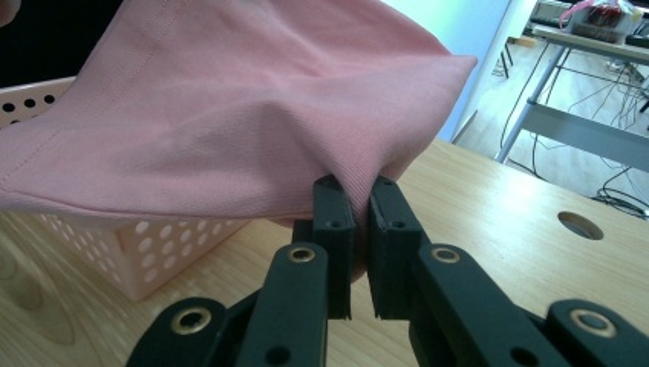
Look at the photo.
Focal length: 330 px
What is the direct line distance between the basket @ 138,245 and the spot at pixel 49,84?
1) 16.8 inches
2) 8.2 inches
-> 2)
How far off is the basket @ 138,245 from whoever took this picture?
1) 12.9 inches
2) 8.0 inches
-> 2)
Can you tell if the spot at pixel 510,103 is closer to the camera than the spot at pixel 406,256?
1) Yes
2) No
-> 2)
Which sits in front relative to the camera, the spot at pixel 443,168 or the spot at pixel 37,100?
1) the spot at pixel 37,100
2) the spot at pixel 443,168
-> 1)
